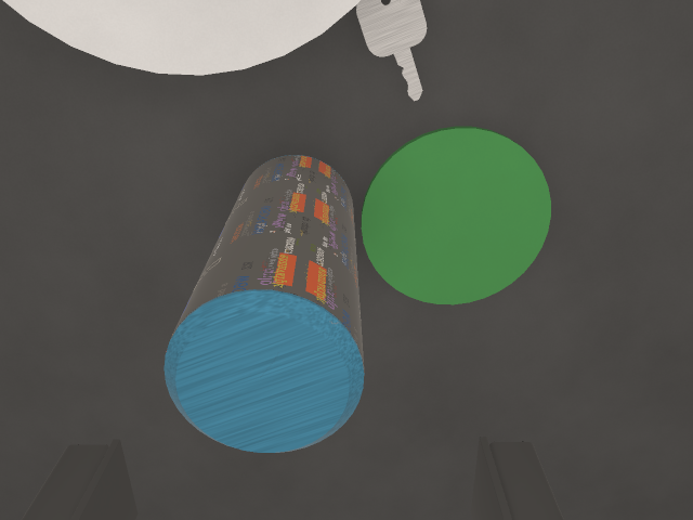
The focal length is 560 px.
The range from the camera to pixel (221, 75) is 241 millimetres.
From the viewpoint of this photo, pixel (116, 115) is 247 millimetres away.
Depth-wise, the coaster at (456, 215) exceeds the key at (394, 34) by 35 millimetres.
